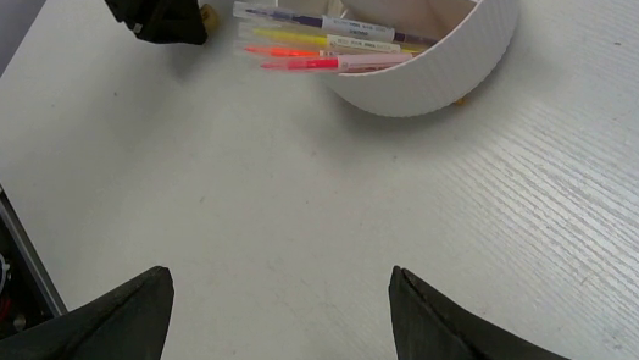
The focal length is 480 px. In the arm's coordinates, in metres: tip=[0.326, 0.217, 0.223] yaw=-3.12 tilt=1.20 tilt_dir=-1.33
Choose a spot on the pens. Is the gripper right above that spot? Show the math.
Pens: pixel (324, 38)
Spot straight below the gripper: (440, 318)
Error right in the image: about -0.034 m
Error up in the image: about 0.161 m
Image right, in the arm's axes = (cos(yaw), sin(yaw)) = (cos(-3.12), sin(-3.12)) = (-1.000, -0.022)
Image up, in the arm's axes = (-sin(yaw), cos(yaw)) = (0.022, -1.000)
Move = error right * image right + error up * image up = -0.034 * (-1.000, -0.022) + 0.161 * (0.022, -1.000) = (0.038, -0.160) m
Goal = tip + move = (0.326, 0.217) + (0.038, -0.160) = (0.364, 0.057) m
Distance to move = sqrt(0.038^2 + (-0.160)^2) = 0.164 m
Lined up (within 0.02 m)? 0.164 >= 0.02, so no
